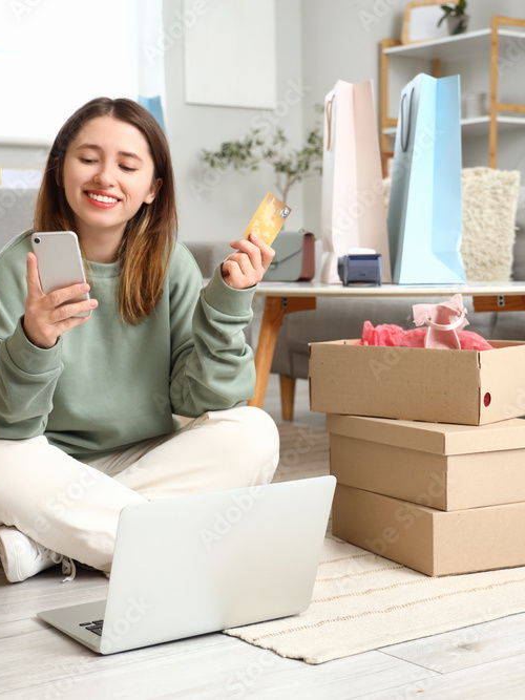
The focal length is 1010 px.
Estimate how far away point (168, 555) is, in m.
1.148
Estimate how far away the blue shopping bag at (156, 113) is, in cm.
290.3
